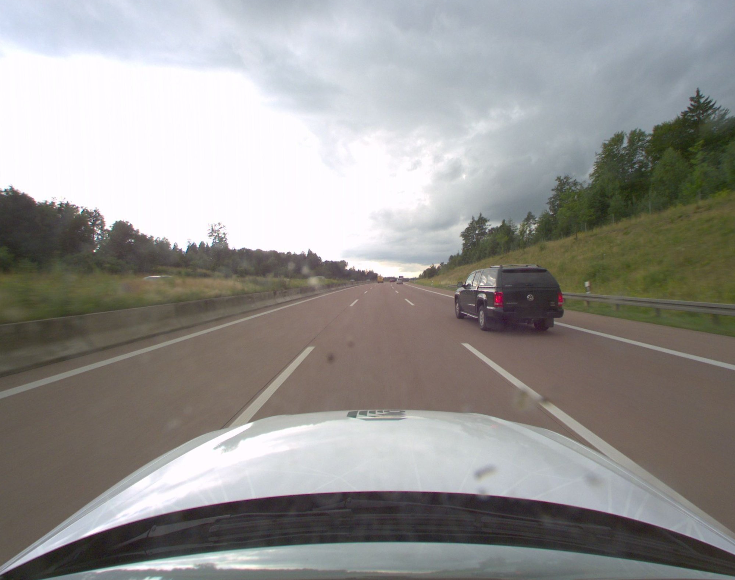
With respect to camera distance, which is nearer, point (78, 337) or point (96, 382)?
point (96, 382)

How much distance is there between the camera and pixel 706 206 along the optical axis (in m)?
24.8

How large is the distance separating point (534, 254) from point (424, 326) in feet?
131

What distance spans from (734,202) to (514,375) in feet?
92.6

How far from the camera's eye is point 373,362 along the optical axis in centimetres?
651

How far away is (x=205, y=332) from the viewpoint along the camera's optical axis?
10.4 meters

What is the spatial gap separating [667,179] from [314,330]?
2239 inches

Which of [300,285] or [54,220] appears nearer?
[300,285]

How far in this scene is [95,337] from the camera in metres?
8.01

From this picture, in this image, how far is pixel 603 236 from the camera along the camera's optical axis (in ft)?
109

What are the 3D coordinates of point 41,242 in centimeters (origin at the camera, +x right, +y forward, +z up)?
(-3854, 4233, 559)

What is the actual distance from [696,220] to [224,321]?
95.4 ft

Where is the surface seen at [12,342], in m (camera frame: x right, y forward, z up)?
(-6.15, 6.28, -0.88)

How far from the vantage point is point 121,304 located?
9.07 metres

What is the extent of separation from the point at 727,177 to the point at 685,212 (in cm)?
1166

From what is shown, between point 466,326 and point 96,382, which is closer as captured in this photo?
point 96,382

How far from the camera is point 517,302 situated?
8.09m

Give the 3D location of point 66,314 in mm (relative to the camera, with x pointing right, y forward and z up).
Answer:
(-6283, 7532, -497)

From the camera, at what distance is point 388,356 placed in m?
6.99

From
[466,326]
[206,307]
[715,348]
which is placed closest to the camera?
[715,348]

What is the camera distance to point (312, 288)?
34.0 meters

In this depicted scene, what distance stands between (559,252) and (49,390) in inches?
1612

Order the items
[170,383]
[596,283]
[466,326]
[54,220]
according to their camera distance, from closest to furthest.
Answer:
[170,383] < [466,326] < [596,283] < [54,220]
